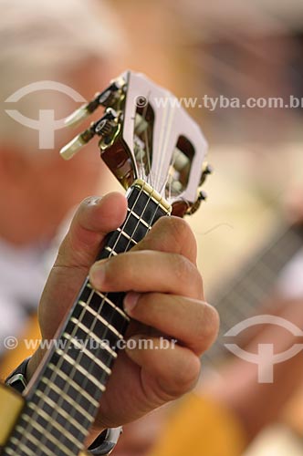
(1) The tuning peg at (96,102) length? A rough figure will do.
Solution: 4 cm
(2) Please tell me the depth of the tuning peg at (96,102) as seen from the camera. A rough figure will do.
Solution: 76 cm
